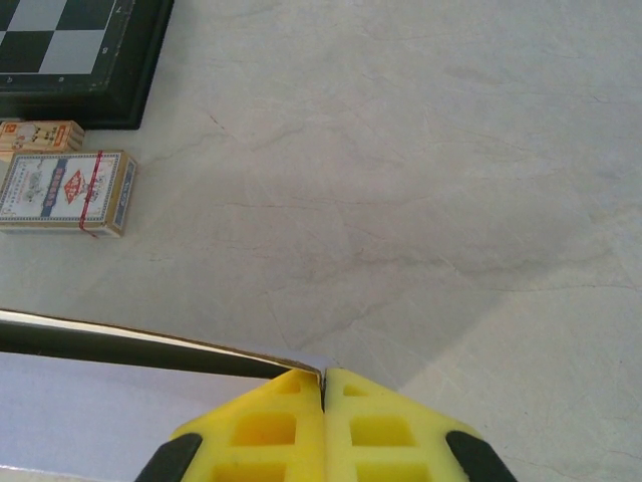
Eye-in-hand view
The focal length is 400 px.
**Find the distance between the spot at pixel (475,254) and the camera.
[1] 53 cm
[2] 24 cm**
2

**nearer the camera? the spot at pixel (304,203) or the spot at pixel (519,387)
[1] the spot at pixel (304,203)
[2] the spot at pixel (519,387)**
2

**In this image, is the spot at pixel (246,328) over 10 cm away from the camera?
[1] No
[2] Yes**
2

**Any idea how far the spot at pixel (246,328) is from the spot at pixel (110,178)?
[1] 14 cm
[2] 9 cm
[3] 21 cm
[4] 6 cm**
1

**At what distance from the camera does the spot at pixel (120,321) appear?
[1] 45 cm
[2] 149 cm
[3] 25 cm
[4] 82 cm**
3

